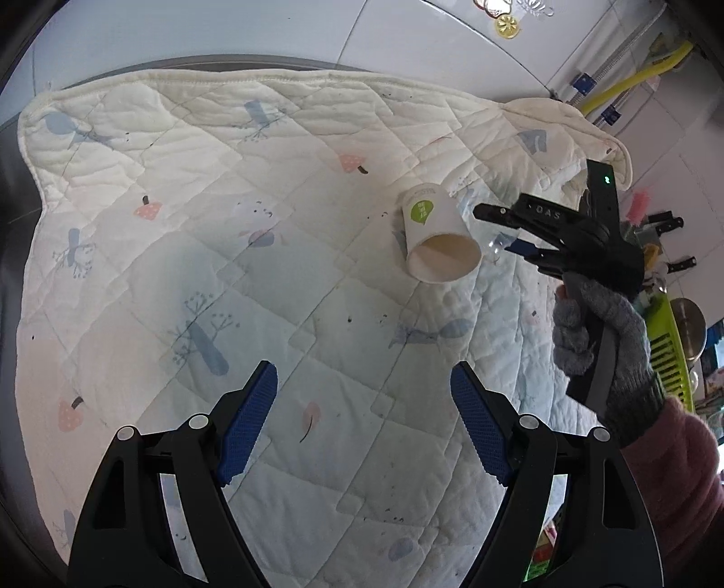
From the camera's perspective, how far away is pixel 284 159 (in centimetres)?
24.2

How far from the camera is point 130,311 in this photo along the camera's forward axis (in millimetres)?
146

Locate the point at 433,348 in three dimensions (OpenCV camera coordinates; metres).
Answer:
(0.059, 0.049, 0.233)

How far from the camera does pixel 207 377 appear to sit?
153 millimetres

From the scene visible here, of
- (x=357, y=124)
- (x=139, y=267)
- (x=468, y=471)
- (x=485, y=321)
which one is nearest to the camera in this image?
(x=139, y=267)

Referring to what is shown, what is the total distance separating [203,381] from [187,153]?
197 millimetres

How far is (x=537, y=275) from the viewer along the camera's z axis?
1.205ft

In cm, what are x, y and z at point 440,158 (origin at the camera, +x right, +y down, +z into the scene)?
(9.3, -16.3, 30.5)

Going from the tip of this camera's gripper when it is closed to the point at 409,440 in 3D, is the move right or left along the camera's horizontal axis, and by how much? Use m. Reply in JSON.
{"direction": "right", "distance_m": 0.034}

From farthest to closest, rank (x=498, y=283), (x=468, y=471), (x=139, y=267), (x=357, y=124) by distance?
(x=498, y=283) > (x=357, y=124) > (x=468, y=471) > (x=139, y=267)

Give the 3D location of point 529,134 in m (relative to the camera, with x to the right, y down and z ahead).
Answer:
(0.226, -0.217, 0.288)

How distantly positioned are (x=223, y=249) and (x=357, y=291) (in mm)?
114

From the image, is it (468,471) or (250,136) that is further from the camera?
(250,136)

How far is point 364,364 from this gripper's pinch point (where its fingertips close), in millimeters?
75

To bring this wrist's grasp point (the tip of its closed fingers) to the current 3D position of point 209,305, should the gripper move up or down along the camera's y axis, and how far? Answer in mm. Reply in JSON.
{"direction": "up", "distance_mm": 25}

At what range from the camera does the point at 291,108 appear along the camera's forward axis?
208 millimetres

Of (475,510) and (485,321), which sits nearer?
(475,510)

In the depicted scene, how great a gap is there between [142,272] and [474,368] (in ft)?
0.968

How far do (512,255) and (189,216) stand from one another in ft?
1.299

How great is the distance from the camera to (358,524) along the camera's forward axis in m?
0.142

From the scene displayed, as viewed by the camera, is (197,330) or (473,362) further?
(473,362)

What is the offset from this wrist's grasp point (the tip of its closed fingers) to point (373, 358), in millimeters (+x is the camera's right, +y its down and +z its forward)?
(7, 16, 77)

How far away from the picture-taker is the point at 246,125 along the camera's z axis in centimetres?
20.3

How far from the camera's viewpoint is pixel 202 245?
19.2cm

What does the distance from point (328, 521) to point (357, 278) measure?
0.191m

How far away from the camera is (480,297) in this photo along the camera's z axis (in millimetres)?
289

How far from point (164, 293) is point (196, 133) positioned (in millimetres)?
144
